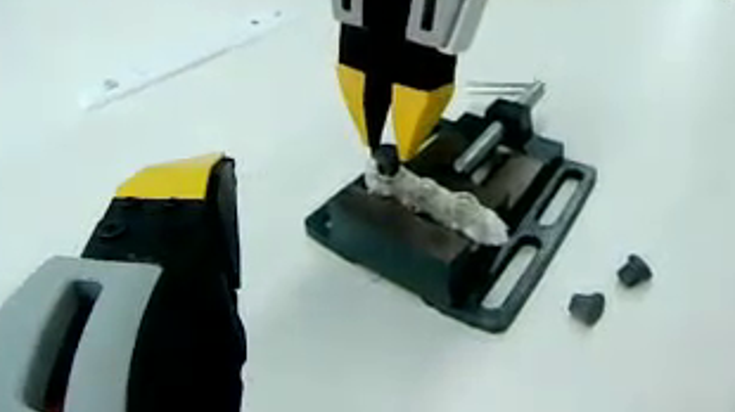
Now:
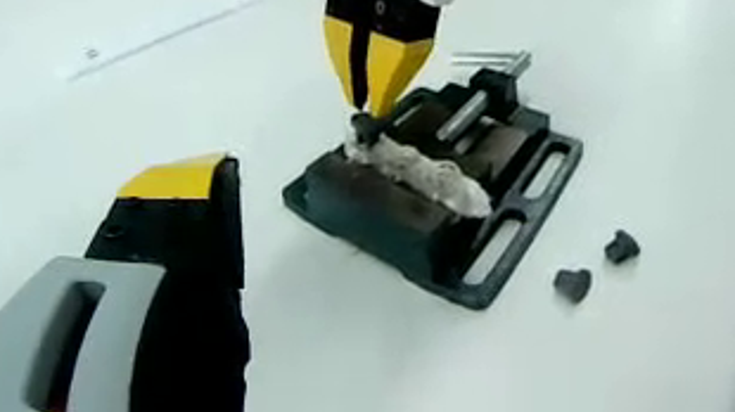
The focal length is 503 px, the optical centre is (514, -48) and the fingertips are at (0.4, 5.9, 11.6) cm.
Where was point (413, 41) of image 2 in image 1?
[434, 89]
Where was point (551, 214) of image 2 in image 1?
[565, 240]
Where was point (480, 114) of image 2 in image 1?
[495, 144]
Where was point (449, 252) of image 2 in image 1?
[468, 278]
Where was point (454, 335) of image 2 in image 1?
[472, 357]
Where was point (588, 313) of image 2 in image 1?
[602, 335]
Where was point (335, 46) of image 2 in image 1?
[349, 91]
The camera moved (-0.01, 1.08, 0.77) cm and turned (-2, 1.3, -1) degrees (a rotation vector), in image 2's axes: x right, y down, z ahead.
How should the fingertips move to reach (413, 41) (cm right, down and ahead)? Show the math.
Match in image 1: (434, 89)
Lens distortion: too large to triangulate
Depth by eye ≈ 21.8 cm
Right of the camera ≈ -4.5 cm
Down from the camera ≈ 4.0 cm
From the fingertips = (right, down, depth) - fingertips = (-4.5, 4.0, 21.8) - (0.4, 5.9, 11.6) = (-4.9, -1.9, 10.2) cm
If I closed now, would that point be between the fingertips? no
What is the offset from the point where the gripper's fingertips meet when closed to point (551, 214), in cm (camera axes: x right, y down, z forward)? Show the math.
Match in image 1: (565, 240)
Lens distortion: too large to triangulate
Depth by eye ≈ 26.6 cm
Right of the camera ≈ 2.2 cm
Down from the camera ≈ 15.4 cm
From the fingertips = (right, down, depth) - fingertips = (2.2, 15.4, 26.6) - (0.4, 5.9, 11.6) = (1.8, 9.5, 15.0) cm
If I closed now, would that point be between the fingertips? no
